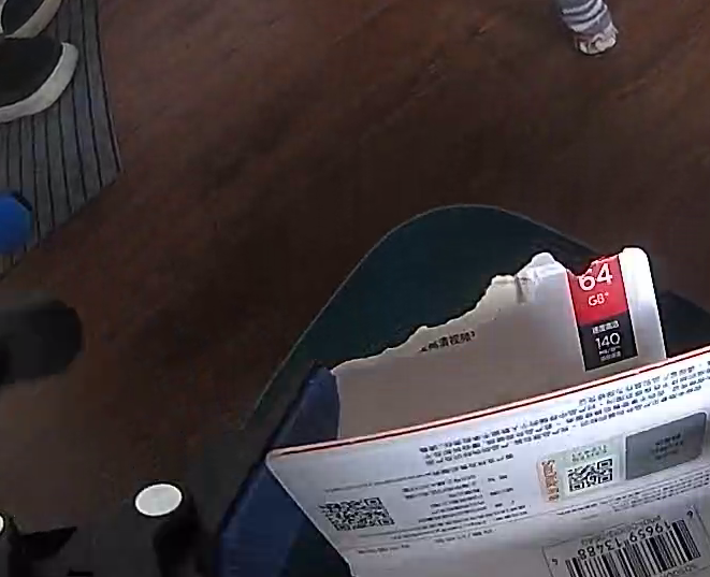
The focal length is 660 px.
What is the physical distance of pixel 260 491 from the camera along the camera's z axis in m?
0.092

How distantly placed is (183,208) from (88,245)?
164 mm

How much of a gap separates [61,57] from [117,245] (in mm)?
415

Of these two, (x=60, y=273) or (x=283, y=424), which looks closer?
(x=283, y=424)

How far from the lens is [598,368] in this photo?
13.2 centimetres

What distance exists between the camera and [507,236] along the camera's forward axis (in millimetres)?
281

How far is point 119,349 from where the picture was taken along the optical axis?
736mm

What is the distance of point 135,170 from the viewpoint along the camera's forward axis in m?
0.836

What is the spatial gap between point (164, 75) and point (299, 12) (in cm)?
22.1

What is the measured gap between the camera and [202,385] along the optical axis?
668 mm

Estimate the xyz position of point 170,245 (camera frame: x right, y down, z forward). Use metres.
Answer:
(-0.219, -0.044, 0.757)

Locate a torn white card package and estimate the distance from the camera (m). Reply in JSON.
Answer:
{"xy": [553, 498], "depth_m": 0.101}

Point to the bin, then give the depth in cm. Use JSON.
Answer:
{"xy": [424, 234], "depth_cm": 29.5}

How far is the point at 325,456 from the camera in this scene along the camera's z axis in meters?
0.095

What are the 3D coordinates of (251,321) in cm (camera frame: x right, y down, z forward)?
(-10.6, 3.5, 66.9)

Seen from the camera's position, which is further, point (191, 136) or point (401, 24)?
point (191, 136)

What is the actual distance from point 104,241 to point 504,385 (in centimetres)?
77.2

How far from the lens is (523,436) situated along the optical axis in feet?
0.303

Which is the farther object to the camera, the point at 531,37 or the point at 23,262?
the point at 23,262
